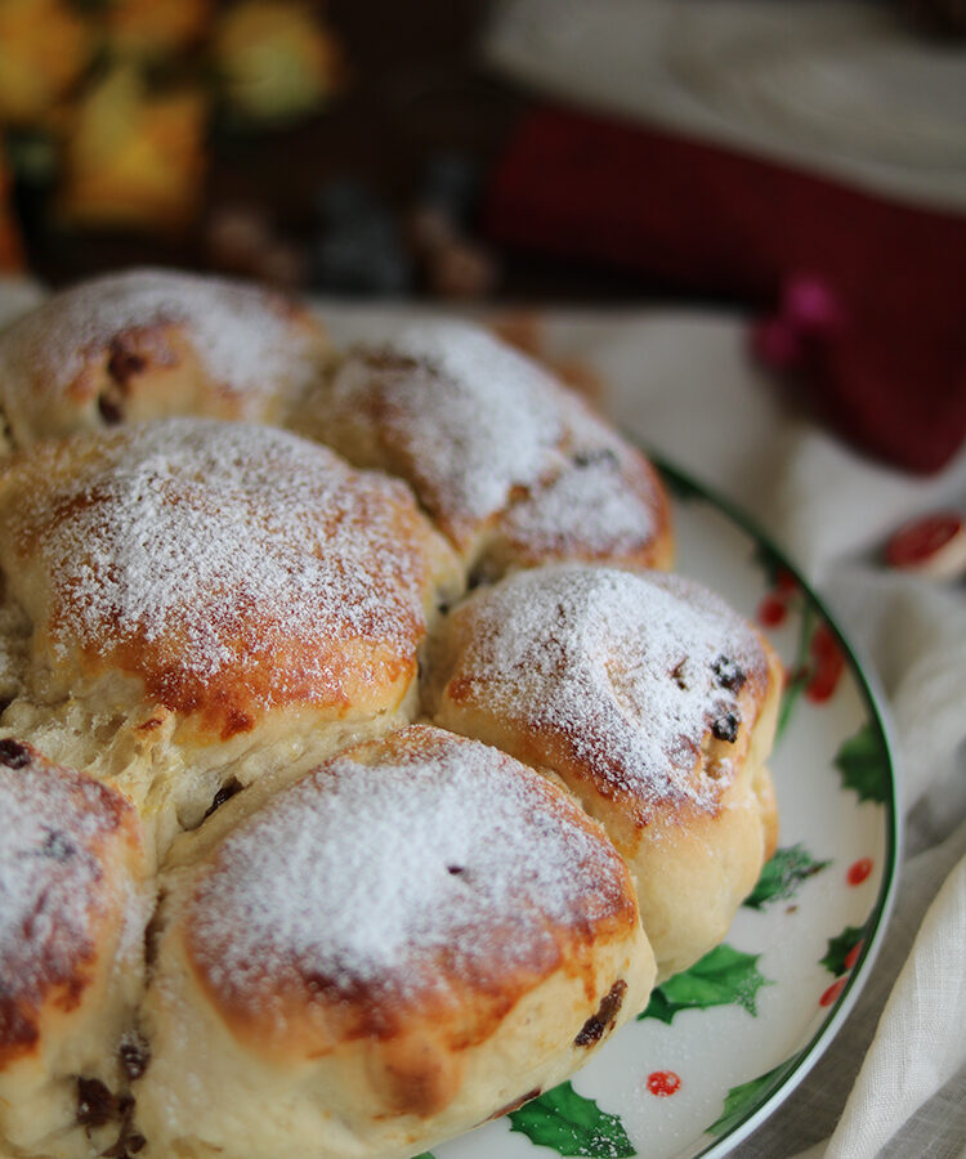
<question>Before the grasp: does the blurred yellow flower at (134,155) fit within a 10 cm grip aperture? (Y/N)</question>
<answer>Y</answer>
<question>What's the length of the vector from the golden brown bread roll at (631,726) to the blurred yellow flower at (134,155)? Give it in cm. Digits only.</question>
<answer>33</answer>
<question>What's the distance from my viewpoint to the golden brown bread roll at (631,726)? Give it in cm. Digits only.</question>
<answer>33</answer>
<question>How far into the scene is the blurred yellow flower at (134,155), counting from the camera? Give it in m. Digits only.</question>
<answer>0.58</answer>
